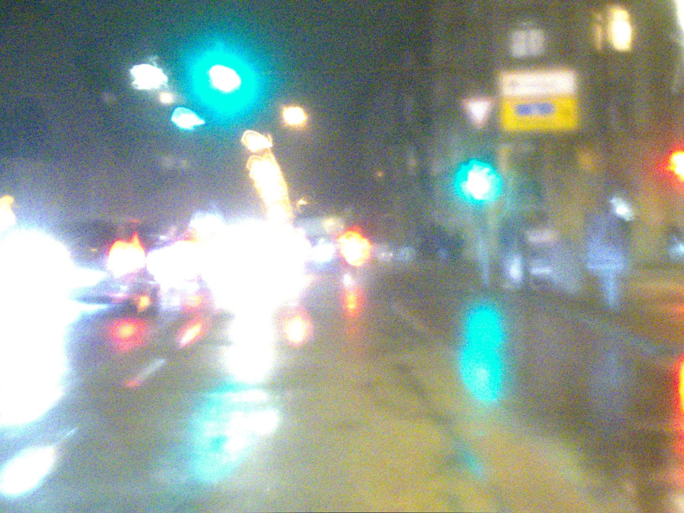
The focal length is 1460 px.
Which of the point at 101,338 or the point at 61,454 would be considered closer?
the point at 61,454

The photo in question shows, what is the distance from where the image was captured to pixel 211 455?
9.81m

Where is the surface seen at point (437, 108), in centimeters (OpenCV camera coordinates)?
(192, -295, 2939)

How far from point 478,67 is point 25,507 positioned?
28.6m

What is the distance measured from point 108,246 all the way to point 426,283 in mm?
6483

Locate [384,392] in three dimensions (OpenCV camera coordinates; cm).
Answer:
(40, 126, 1367)

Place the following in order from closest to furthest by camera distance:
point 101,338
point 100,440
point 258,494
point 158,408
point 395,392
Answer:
point 258,494 → point 100,440 → point 158,408 → point 395,392 → point 101,338

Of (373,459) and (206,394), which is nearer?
(373,459)

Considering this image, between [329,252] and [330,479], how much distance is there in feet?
99.2

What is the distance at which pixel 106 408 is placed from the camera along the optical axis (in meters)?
12.5

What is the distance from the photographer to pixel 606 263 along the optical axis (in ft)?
76.5

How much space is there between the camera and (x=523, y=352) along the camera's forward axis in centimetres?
3471

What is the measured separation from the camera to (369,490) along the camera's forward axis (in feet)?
28.0

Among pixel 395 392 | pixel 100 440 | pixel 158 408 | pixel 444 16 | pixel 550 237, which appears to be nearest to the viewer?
pixel 100 440

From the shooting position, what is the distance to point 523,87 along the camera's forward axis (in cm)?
2927

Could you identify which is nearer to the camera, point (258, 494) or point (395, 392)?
point (258, 494)

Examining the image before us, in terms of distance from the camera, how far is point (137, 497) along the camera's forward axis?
8.24m

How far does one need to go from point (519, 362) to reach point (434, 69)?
291 inches

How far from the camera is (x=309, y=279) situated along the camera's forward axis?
39.0 metres

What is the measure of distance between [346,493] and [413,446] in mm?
1929

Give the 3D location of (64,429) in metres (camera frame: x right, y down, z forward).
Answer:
(-2.12, 1.32, 11.26)

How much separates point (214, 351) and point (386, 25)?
18.7 meters

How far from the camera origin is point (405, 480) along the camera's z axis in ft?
28.8
